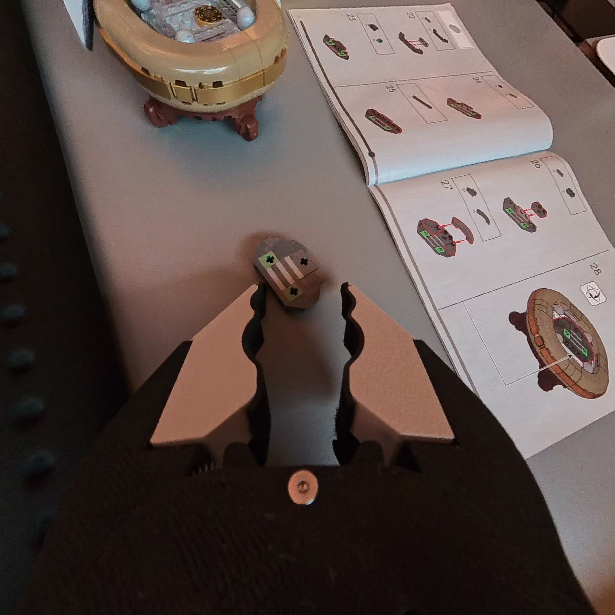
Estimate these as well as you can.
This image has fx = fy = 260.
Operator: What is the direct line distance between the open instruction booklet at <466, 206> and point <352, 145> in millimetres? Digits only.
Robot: 98
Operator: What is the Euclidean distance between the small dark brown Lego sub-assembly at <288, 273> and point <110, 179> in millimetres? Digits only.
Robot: 128
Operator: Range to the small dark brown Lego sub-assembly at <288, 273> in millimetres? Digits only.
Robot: 149
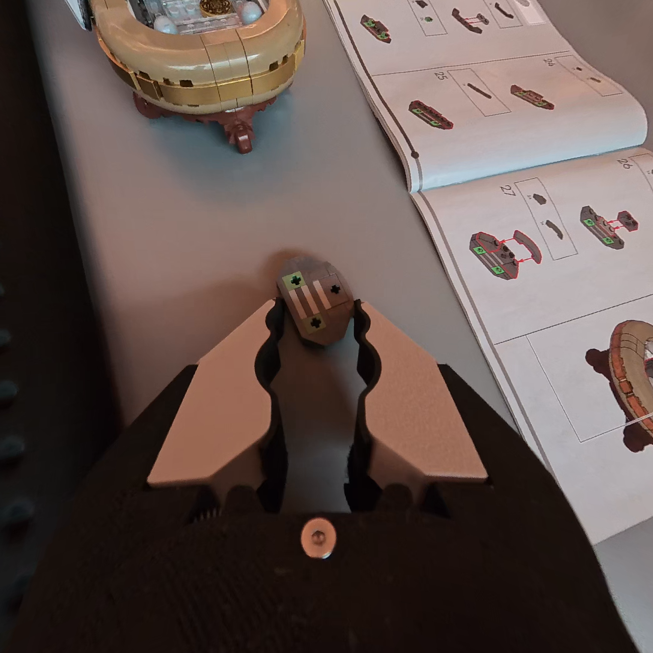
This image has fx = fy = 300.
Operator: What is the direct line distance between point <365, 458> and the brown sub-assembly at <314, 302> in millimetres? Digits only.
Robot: 84
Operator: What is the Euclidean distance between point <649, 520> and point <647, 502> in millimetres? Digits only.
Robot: 8
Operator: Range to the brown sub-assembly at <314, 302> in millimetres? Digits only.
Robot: 145
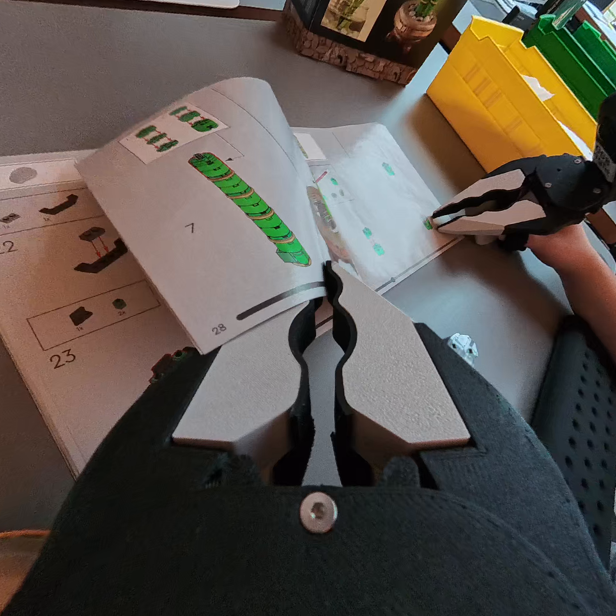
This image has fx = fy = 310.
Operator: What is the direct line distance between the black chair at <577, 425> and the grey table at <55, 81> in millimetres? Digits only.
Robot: 495
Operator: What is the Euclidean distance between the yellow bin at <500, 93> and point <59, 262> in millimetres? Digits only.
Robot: 518
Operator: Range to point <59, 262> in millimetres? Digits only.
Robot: 174
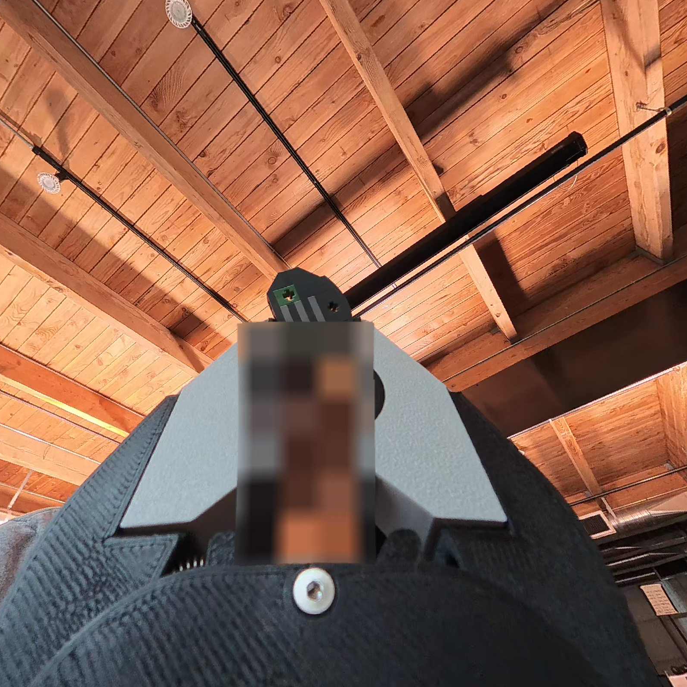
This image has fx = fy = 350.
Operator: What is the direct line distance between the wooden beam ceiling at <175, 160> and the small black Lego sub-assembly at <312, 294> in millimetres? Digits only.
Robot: 2453
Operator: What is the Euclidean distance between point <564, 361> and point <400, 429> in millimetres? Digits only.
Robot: 3543
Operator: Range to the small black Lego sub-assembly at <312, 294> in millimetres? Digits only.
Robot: 152
